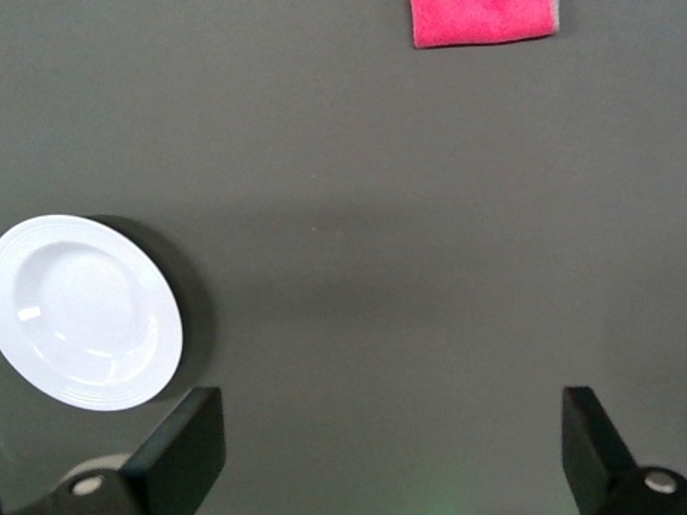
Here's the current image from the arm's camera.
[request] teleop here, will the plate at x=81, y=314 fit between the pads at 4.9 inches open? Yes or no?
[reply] no
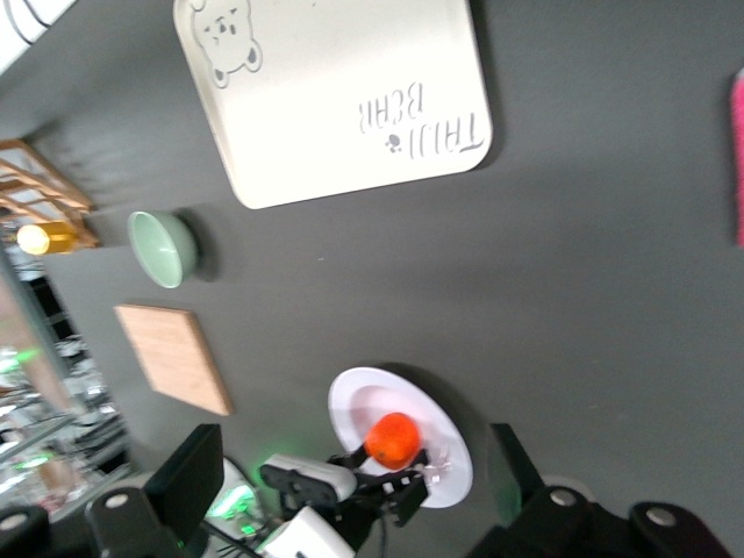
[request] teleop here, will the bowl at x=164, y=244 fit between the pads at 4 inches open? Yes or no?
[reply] no
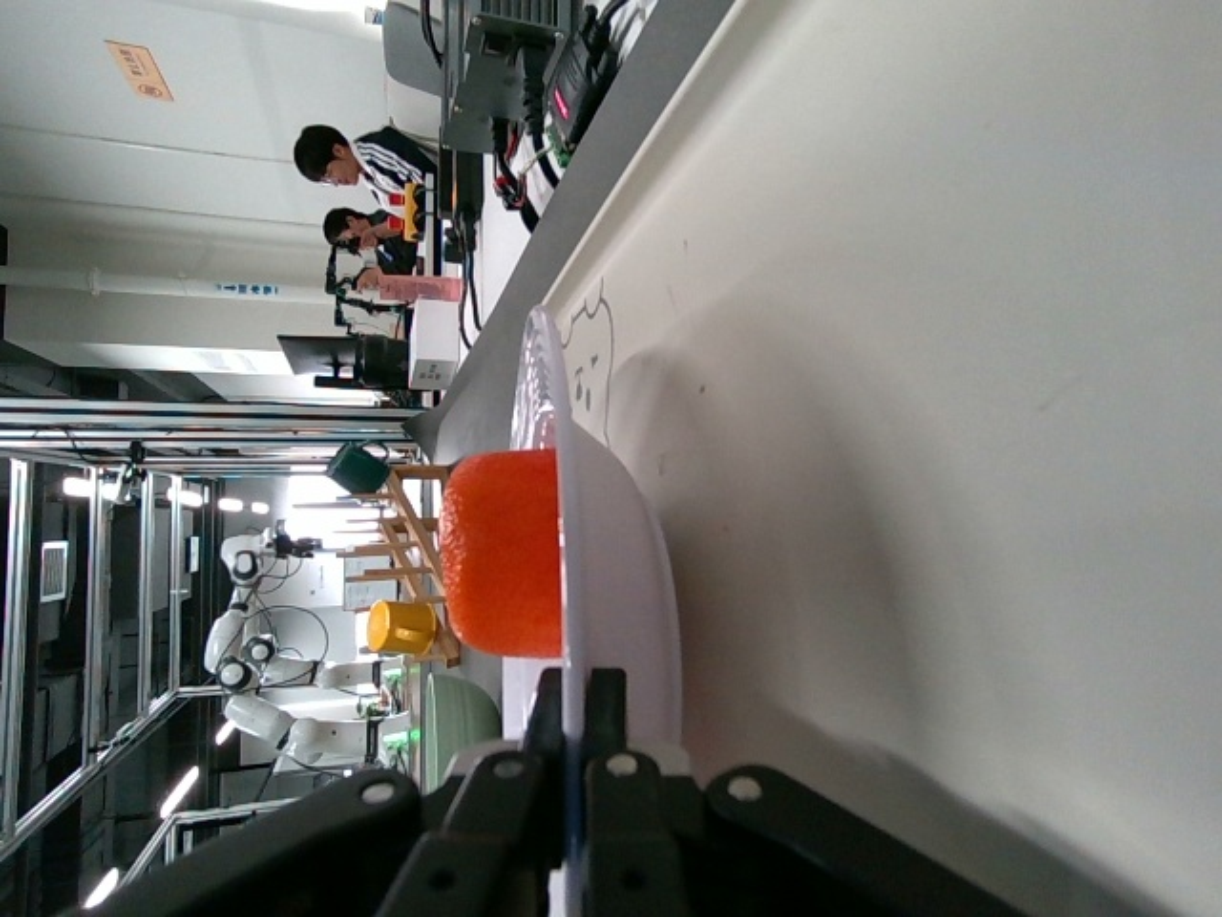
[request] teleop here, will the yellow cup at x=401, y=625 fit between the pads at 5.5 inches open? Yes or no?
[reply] yes
